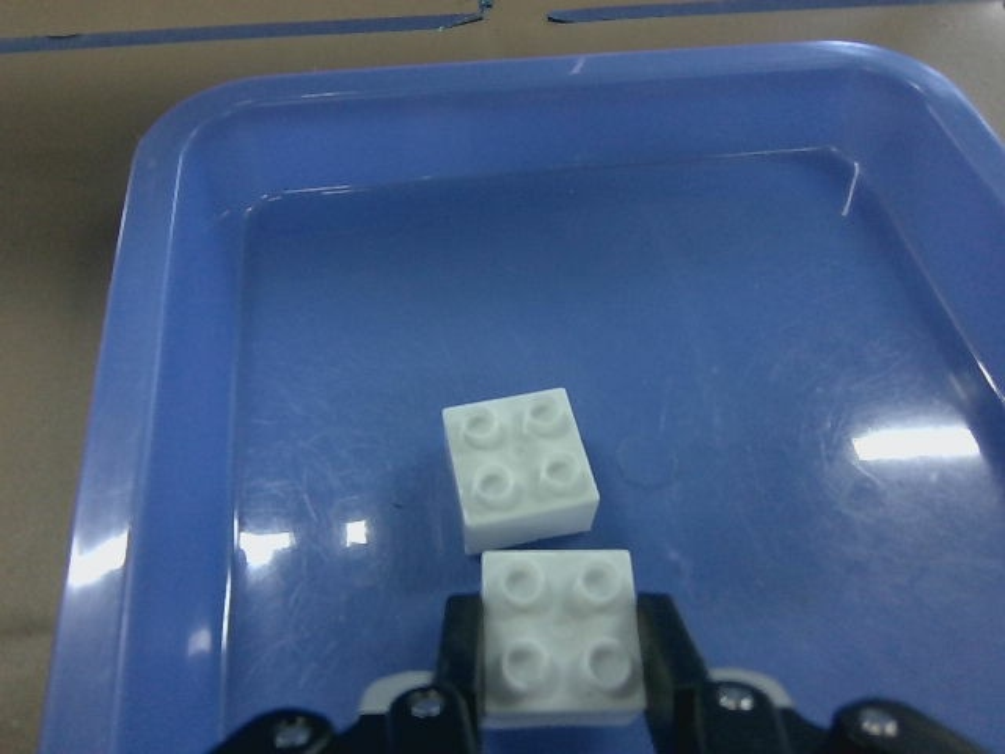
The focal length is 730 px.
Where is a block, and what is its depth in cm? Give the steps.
Pixel: (518, 456)
Edges: (510, 398), (534, 539)
Apparent size = sqrt((534 - 510)**2 + (539 - 398)**2) = 143 px
Physical size ~ 3.5 cm
Depth = focal length * physical size / apparent size = 730 * 3.5 / 143 = 17.9 cm
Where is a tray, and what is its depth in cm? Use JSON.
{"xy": [741, 244], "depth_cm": 24.2}
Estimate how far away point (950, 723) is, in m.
0.16
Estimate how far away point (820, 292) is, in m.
0.23
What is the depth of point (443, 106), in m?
0.24
